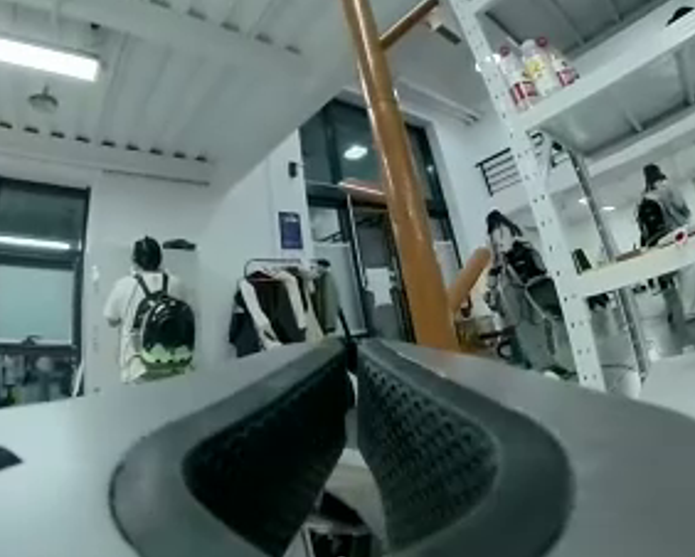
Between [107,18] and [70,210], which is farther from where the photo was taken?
[70,210]

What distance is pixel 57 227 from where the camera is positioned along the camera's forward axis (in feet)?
9.561

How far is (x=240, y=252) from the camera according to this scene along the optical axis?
12.303 feet

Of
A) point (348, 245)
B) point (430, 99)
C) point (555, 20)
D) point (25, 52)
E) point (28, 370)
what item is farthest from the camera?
point (430, 99)

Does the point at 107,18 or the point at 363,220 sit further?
the point at 363,220

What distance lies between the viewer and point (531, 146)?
2.596ft

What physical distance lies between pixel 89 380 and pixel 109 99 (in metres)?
2.092

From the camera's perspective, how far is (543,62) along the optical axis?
2.438 feet

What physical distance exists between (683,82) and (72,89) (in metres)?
3.381

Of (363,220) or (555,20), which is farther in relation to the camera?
(363,220)

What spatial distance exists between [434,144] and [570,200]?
271.9cm

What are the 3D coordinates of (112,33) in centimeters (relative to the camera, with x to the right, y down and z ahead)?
(-146.0, -136.8, 167.1)

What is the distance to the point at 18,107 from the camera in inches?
83.98

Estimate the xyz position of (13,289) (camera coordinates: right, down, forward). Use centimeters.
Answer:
(-282.0, 30.1, 265.6)

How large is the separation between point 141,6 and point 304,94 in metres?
1.203

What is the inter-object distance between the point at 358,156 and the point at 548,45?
15.514 feet

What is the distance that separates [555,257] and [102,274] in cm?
286.8

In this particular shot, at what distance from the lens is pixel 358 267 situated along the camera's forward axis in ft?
16.389

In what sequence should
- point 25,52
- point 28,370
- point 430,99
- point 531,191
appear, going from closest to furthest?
1. point 531,191
2. point 25,52
3. point 28,370
4. point 430,99

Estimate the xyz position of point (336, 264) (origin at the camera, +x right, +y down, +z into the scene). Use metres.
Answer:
(-0.140, -0.164, 4.798)

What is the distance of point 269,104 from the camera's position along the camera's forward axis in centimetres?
258.5

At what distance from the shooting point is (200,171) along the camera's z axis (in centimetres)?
348.6

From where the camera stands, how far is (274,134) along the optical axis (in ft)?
8.954
